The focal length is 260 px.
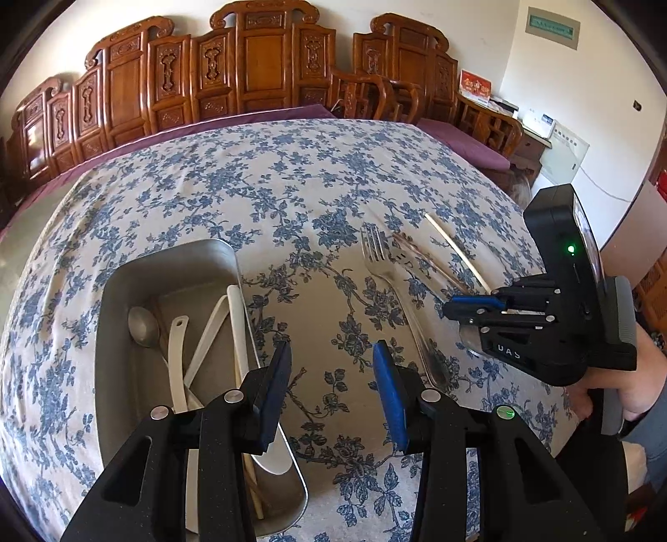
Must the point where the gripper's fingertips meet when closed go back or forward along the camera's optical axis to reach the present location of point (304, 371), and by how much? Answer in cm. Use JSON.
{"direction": "forward", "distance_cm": 5.8}

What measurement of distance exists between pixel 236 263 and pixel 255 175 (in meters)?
0.24

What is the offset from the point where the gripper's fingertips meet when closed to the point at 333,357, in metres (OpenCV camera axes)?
(0.000, 0.024, 0.068)

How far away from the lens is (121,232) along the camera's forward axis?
263 millimetres

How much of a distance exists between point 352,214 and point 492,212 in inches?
10.75

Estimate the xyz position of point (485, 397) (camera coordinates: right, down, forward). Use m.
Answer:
(0.136, 0.101, 0.183)

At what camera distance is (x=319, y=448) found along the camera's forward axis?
0.15 meters

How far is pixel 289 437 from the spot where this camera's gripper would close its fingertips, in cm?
8.4

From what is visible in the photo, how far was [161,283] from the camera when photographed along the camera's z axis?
198mm

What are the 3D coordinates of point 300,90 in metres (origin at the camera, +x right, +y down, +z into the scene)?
(-0.160, -0.943, 0.986)

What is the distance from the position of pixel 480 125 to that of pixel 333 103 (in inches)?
33.00

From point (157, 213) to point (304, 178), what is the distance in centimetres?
22.6

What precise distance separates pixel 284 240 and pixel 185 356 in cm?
15.8

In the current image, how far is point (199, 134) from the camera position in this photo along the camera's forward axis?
490 mm

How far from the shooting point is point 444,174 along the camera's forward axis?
446 mm

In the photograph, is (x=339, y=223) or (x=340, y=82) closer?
(x=339, y=223)

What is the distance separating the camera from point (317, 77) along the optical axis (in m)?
0.96

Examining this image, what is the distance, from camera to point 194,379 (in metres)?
0.17

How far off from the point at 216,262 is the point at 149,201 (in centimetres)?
23.6

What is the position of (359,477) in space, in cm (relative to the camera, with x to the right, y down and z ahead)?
(1.9, 13.5, 14.1)

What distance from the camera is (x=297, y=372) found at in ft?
0.62

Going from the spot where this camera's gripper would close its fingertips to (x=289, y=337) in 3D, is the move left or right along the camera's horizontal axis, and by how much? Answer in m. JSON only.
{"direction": "left", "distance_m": 0.035}

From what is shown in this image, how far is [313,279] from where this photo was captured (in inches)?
9.65

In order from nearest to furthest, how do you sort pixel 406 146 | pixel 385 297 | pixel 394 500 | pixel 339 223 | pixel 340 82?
pixel 394 500
pixel 385 297
pixel 339 223
pixel 406 146
pixel 340 82

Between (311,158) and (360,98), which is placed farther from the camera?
(360,98)

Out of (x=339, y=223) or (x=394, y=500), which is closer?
(x=394, y=500)

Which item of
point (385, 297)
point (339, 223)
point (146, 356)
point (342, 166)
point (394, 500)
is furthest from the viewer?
point (342, 166)
